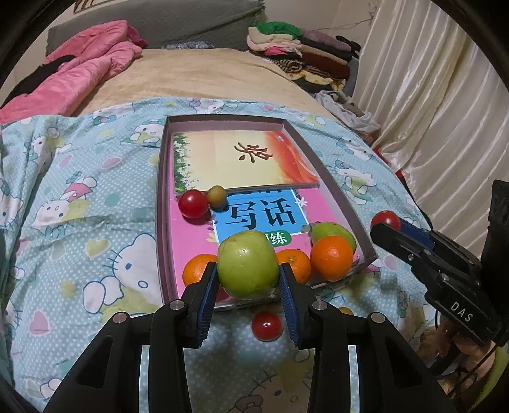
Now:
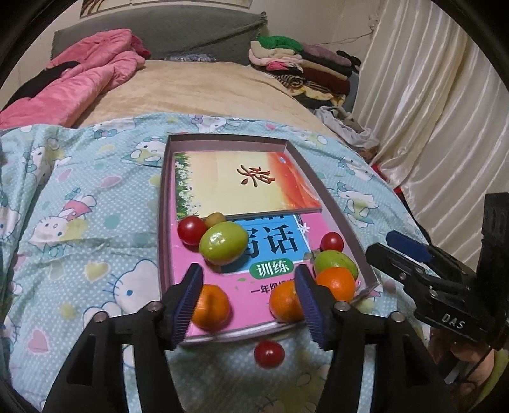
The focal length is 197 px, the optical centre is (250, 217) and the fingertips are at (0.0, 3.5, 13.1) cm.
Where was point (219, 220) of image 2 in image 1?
[219, 192]
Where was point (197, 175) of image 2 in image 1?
[195, 153]
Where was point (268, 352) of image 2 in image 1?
[266, 324]
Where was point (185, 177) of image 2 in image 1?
[183, 155]
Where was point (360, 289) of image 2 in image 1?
[358, 263]
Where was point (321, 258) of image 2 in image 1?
[318, 229]
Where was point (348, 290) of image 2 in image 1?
[346, 261]
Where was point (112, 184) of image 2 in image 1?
[113, 165]
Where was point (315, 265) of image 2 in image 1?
[312, 237]
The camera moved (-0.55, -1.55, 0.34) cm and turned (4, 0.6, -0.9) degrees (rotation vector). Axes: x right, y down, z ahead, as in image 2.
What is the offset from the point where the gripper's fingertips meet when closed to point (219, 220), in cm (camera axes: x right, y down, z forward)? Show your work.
In image 1: (219, 192)
Lens distortion: small
Corrected for the turn = (219, 192) rotated by (-4, -0.6, 0.9) degrees = (217, 205)
Disparity in y = 205 - 220 = -15 px
Pixels from centre = 205 - 217 = -12 px
Depth = (focal length * move down - pixels from centre * move ahead) / disparity = (197 * (-1.55) - (-12) * 0.34) / (-15) = (-305.35 - (-4.08)) / (-15) = -301.27 / (-15) = 20.1 cm
Right of the camera = (x - centre x) * depth / focal length = (219 - 250) * 20.1 / 197 = -3.2 cm
Down from the camera = (y - centre y) * depth / focal length = (220 - 217) * 20.1 / 197 = 0.3 cm
From the fingertips = (right, down, depth) - fingertips = (-3.2, 0.3, 20.1) - (0.0, 3.5, 13.1) = (-3.2, -3.2, 7.0) cm
Between the fingers? no
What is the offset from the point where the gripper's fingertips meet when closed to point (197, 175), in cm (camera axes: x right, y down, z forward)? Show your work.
In image 1: (195, 153)
Lens distortion: small
Corrected for the turn = (195, 153) rotated by (-4, -0.6, 0.9) degrees = (195, 167)
Disparity in y = 167 - 175 = -8 px, too small to triangulate
Depth by eye ~ 26.2 cm
Right of the camera ~ -7.3 cm
Down from the camera ~ -5.8 cm
From the fingertips = (right, down, depth) - fingertips = (-7.3, -5.8, 26.2) - (0.0, 3.5, 13.1) = (-7.3, -9.3, 13.1) cm
Between the fingers? no
